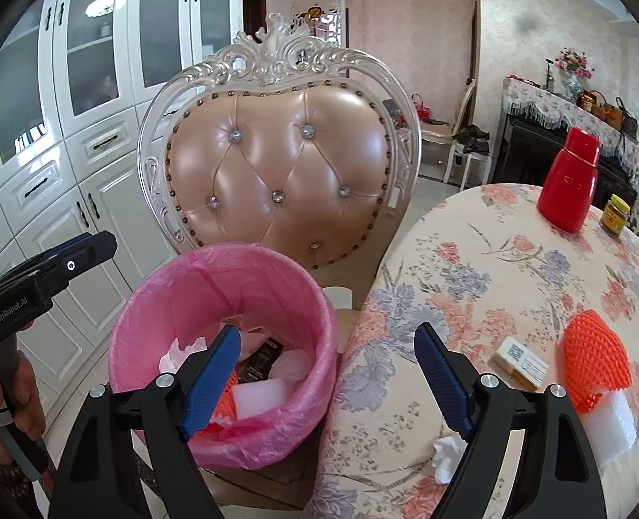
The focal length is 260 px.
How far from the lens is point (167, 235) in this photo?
0.460 meters

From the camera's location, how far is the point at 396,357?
23.0 cm

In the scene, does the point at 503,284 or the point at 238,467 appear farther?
the point at 503,284

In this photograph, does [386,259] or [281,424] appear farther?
[386,259]

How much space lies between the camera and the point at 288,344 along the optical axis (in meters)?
0.385

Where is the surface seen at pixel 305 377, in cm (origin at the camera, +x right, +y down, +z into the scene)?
(-1.9, 15.7, 32.4)

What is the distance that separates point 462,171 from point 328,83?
2.300m

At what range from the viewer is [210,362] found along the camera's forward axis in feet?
0.274

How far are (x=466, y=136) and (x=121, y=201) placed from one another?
250.8 centimetres

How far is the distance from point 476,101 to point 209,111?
249.0 centimetres

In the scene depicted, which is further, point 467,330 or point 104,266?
point 104,266

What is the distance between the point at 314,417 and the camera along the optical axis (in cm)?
16.3

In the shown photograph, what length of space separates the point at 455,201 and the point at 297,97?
0.356m

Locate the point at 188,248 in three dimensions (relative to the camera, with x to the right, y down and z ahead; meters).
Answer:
(-0.270, -0.022, 0.489)

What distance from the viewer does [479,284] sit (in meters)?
0.293

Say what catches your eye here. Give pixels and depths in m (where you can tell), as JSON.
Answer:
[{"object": "crumpled tissue", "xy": [448, 457], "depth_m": 0.133}, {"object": "chair seat", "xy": [258, 485]}, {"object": "small card box", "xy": [522, 362], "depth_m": 0.188}]

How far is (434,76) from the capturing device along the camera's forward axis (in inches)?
106.34

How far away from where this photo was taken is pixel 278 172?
42.2 cm
